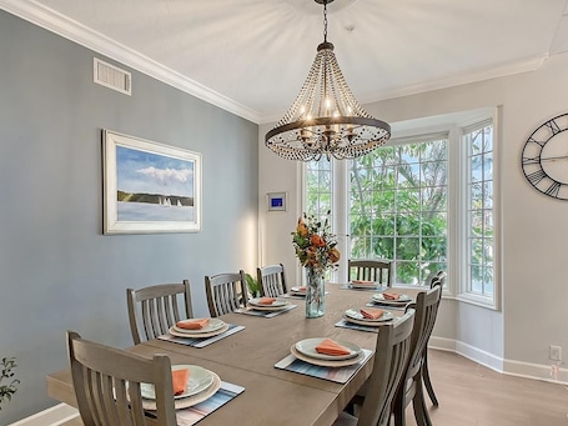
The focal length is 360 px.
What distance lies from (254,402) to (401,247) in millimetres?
3623

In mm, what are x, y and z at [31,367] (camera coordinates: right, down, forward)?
(-1634, 1004, 2128)

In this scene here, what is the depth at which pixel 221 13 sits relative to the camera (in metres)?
2.42

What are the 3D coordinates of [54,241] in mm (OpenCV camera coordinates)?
(-1584, 198, 2308)

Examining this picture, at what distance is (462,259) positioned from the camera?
413 centimetres

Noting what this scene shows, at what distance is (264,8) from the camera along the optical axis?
94.6 inches

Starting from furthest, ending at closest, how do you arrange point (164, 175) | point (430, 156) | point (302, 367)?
point (430, 156)
point (164, 175)
point (302, 367)

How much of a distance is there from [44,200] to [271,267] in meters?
1.82

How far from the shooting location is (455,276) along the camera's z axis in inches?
163

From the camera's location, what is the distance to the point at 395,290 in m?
3.11

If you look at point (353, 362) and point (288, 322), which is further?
point (288, 322)

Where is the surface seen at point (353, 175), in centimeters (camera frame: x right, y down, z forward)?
(86, -47, 473)

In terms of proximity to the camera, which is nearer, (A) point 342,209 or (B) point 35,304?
(B) point 35,304

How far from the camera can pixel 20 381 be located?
2065 mm

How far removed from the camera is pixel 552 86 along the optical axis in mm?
3404

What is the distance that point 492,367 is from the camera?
3.57 meters

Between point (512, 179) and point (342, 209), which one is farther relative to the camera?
point (342, 209)

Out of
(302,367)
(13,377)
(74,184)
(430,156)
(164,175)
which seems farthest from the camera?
(430,156)

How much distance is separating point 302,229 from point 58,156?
1762 mm

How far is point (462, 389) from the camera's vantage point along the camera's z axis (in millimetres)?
3116

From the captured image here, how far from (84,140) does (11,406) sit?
5.99 ft

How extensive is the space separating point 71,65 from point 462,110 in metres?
3.50

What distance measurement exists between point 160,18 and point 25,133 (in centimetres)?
119
